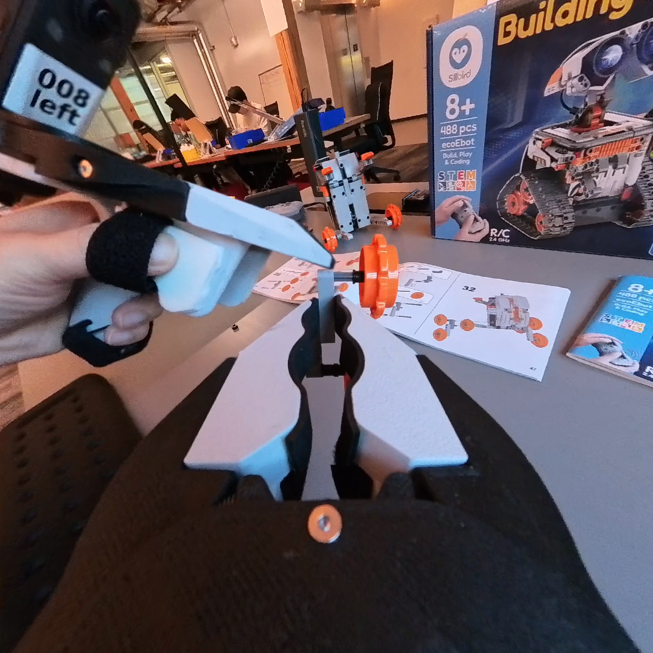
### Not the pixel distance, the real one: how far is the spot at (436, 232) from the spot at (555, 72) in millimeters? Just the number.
189

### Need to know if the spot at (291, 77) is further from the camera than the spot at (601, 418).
yes

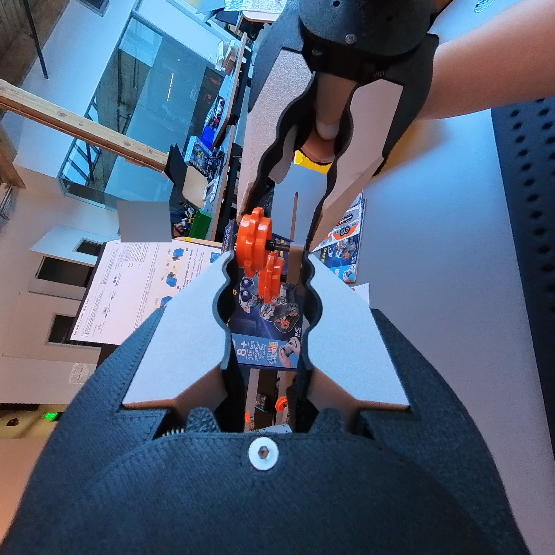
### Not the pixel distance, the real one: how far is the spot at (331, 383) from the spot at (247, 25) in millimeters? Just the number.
5184

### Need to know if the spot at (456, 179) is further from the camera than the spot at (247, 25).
no

